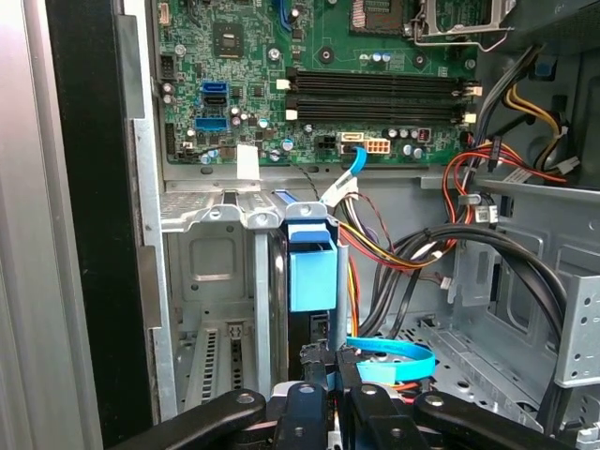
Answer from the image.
Ranking the spot at <568, 133> and the spot at <547, 215> by depth, the farther comes out as the spot at <568, 133>.
The range from the camera to the spot at <591, 326> is 18.6 cm.
Of the spot at <486, 426> and the spot at <232, 268>, the more remote from the camera is the spot at <232, 268>.
The distance between the lens and the spot at <52, 264> is 28.7 cm.
The estimated distance from the spot at <591, 326> to the spot at <232, 268> is 24.0 cm.
The estimated distance from the spot at <547, 215> to the spot at <52, 264> is 35.9 cm.
